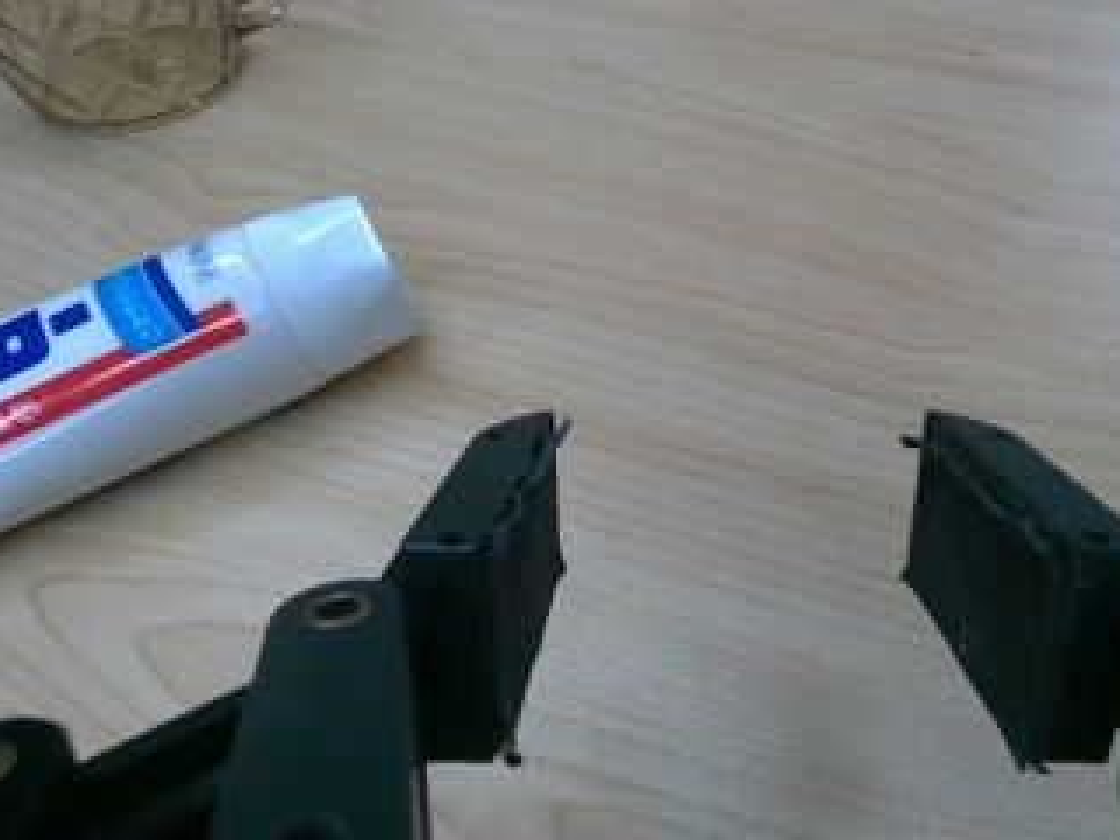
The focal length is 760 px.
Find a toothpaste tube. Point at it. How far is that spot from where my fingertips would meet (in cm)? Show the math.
Where the fingertips would meet: at (734, 463), depth ≈ 11.2 cm
Toothpaste tube: at (96, 383), depth ≈ 15.0 cm
Ahead = object depth - fingertip depth = 15.0 - 11.2 = 3.8 cm
Right of the fingertips ≈ -12.4 cm
Down from the fingertips ≈ -1.4 cm
Total distance = sqrt(ahead^2 + right^2 + down^2) = sqrt(3.8^2 + (-12.4)^2 + (-1.4)^2) = 13.0 cm
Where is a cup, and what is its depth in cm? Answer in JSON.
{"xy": [117, 64], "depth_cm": 23.9}
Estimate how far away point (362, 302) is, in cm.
16.5
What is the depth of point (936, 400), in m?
0.183
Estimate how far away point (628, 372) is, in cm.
18.9
